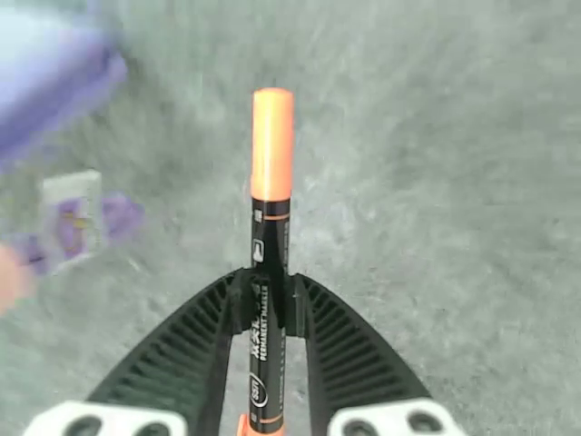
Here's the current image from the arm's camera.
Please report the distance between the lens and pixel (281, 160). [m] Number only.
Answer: 0.119
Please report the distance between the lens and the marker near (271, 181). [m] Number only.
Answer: 0.120
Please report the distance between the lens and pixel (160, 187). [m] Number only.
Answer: 0.217
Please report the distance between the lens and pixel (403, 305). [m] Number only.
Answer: 0.244
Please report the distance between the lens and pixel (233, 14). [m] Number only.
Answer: 0.194
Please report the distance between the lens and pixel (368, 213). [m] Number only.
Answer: 0.227
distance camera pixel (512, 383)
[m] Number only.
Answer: 0.261
